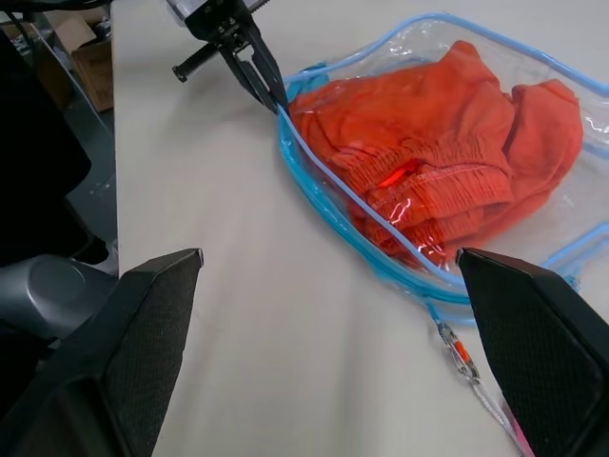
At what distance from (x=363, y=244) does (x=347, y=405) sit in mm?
93

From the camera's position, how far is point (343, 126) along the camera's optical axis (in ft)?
0.872

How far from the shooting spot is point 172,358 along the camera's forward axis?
0.079 metres

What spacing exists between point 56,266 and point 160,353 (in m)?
0.400

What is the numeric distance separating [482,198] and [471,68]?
0.401 feet

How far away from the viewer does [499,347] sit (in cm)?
8.2

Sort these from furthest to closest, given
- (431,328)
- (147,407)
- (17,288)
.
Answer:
1. (17,288)
2. (431,328)
3. (147,407)

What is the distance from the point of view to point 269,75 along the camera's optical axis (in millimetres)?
298

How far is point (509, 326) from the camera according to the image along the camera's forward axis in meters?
0.077

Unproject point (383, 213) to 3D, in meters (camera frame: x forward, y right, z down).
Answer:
(0.230, 0.052, -0.009)

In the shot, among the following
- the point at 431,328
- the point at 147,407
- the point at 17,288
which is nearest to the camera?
the point at 147,407

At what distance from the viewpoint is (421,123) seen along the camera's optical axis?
0.253 metres

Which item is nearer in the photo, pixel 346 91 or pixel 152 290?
pixel 152 290

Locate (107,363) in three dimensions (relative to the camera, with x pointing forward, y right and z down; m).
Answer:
(0.054, -0.028, 0.020)

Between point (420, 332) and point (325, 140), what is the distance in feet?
0.474

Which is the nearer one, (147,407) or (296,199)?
(147,407)

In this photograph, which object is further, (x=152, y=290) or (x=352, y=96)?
(x=352, y=96)

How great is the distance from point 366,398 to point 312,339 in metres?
0.045

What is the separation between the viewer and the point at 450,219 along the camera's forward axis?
0.218 meters

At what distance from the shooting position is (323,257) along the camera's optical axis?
0.853 ft

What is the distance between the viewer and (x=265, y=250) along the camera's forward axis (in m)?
0.270

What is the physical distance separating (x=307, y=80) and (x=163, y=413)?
0.325 meters

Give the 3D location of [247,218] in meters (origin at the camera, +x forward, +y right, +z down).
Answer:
(0.291, -0.040, -0.008)
